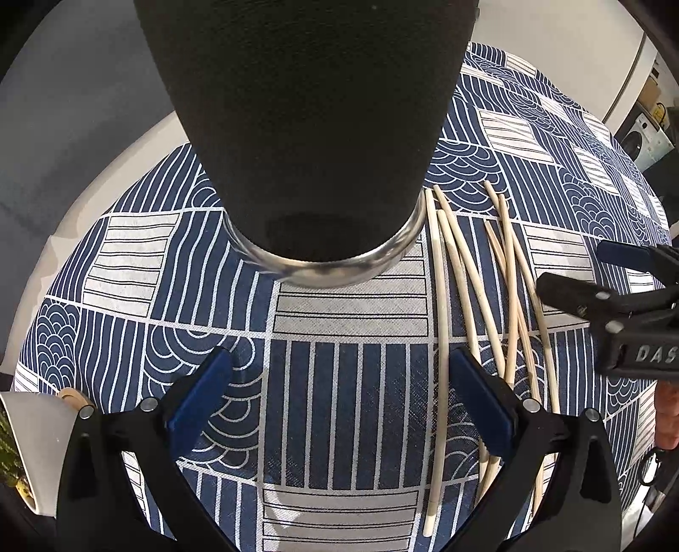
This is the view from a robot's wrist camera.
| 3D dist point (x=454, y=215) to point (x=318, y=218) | 4 inches |
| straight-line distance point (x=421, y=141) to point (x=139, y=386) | 7 inches |
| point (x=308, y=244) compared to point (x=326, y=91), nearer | point (x=326, y=91) |
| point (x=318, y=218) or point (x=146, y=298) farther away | point (x=146, y=298) |
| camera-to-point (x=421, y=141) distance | 3 inches |
